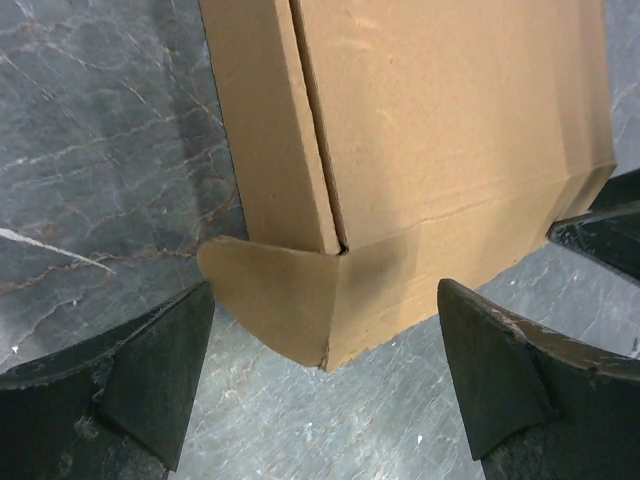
Looking down from my wrist, is the cardboard at [414, 139] off to my left?
A) Yes
B) No
Answer: B)
how much further forward from fingertips to the cardboard at [414, 139]
A) 68mm
B) 45mm
C) 102mm
D) 153mm
Answer: B)
